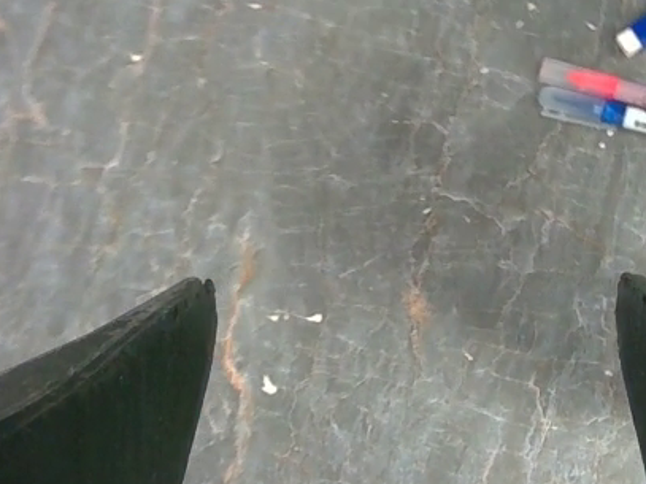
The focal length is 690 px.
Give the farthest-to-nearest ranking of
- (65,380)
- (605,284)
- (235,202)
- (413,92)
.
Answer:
(235,202) → (413,92) → (605,284) → (65,380)

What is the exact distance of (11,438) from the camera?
0.082 metres

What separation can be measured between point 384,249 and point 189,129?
13.4 cm

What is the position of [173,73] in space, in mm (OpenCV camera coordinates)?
(-85, -98, 408)

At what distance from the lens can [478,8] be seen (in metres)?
0.348

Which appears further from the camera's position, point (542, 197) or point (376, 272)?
point (376, 272)

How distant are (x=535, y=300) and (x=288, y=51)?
0.192m

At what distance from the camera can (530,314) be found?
34.6 centimetres

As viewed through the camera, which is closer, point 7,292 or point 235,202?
point 235,202

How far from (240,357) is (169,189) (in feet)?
0.344

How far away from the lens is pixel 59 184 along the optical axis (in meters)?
0.435

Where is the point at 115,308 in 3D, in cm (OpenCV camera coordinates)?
(-11.9, 3.8, 42.6)

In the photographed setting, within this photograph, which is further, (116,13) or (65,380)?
(116,13)

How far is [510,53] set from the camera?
34.4cm

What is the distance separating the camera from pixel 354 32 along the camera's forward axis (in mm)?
371

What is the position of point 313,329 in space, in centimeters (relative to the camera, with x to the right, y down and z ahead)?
(-0.4, 4.7, 38.5)

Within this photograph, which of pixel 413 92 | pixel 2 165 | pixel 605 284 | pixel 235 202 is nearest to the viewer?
pixel 605 284

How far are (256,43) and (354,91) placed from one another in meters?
0.065

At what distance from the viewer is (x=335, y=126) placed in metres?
0.377

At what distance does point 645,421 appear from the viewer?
12.2cm

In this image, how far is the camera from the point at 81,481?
0.318 feet

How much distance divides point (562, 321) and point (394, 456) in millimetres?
116

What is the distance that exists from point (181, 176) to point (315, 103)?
90 mm
